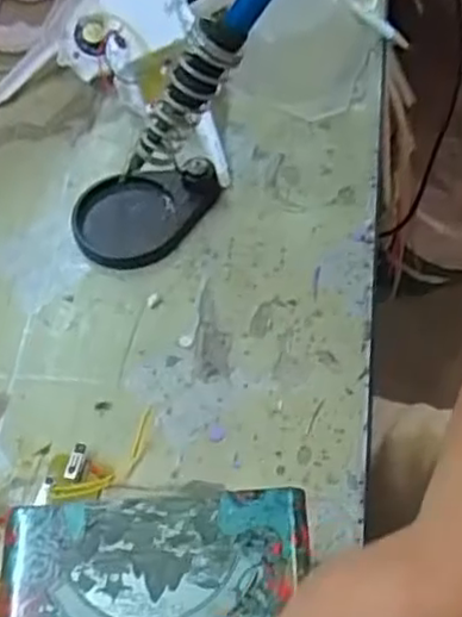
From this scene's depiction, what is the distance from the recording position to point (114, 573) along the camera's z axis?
28.7 centimetres

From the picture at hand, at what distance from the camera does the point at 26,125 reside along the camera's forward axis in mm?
556

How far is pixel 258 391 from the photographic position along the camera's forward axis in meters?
0.428

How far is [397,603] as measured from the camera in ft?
0.665

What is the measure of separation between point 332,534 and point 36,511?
0.496ft

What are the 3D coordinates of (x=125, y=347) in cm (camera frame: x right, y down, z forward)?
(-5.9, 2.4, 45.4)

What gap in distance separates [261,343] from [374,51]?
0.811 ft

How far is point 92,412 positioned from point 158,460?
0.048 metres

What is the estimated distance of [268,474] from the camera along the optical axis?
402 millimetres

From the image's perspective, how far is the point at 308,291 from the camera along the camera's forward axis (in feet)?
1.520

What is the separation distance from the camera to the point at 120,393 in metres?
0.437

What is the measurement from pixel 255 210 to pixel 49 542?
0.891 feet

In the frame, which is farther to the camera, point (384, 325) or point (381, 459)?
point (384, 325)

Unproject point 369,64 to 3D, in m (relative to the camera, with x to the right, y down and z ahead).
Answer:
(0.099, -0.169, 0.559)

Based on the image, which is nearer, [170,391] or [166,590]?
[166,590]

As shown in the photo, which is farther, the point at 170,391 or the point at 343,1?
the point at 343,1

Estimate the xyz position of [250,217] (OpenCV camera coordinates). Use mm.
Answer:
(14, -56, 501)

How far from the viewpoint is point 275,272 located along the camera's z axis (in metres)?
0.474

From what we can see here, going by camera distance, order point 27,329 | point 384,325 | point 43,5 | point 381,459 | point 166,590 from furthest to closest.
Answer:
1. point 384,325
2. point 43,5
3. point 381,459
4. point 27,329
5. point 166,590

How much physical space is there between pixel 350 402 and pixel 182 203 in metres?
0.170

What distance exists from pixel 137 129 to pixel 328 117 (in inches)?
5.02

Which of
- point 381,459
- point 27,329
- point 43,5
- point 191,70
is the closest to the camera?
point 191,70

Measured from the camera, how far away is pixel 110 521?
0.979ft
